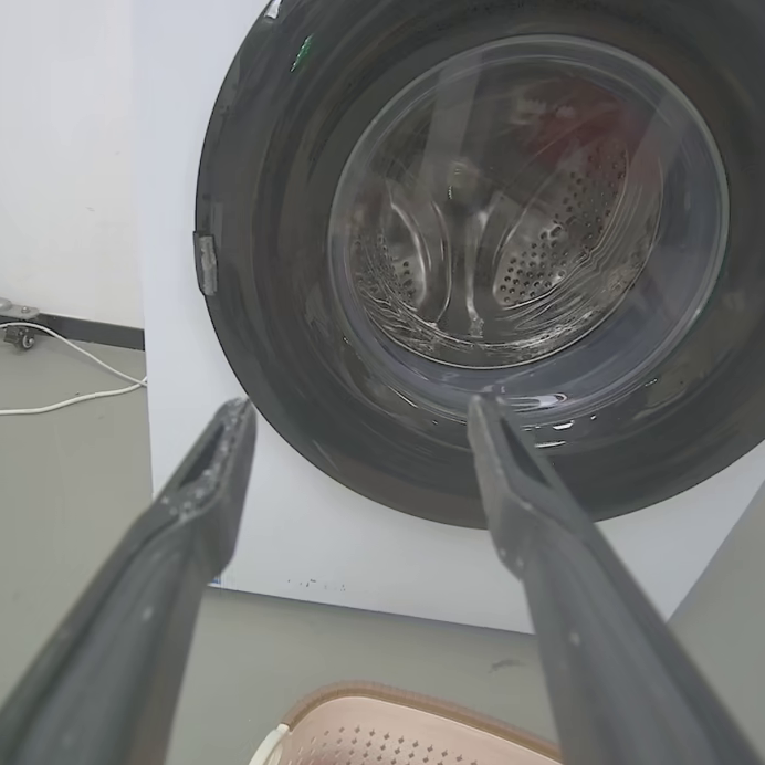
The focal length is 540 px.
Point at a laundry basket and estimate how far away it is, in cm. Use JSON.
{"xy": [401, 739], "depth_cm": 46.1}
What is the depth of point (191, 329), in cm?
47.8
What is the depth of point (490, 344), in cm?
52.1
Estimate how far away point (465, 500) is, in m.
0.506
